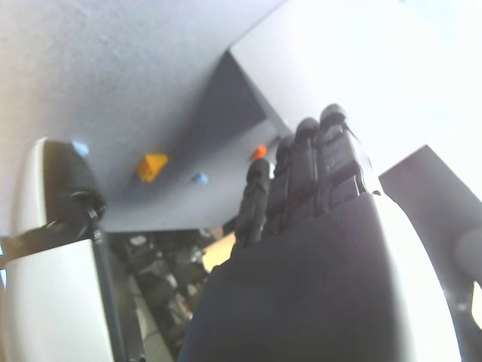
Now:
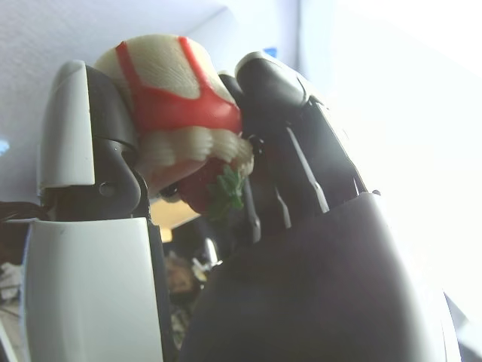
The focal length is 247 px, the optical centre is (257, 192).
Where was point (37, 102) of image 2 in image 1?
[120, 95]
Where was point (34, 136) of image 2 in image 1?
[114, 138]
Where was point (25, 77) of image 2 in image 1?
[111, 61]
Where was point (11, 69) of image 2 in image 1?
[96, 50]
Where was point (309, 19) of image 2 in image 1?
out of view
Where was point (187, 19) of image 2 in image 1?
out of view
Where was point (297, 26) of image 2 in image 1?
out of view
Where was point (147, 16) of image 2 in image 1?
out of view
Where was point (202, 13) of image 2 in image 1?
out of view
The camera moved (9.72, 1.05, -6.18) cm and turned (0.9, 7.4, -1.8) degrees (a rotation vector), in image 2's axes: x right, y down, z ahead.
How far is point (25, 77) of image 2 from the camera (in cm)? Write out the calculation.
In image 1: (111, 61)
Lens distortion: too large to triangulate
Estimated depth ~ 24.6 cm
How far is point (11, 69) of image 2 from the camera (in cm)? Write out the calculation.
In image 1: (96, 50)
Lens distortion: too large to triangulate
Estimated depth ~ 23.2 cm
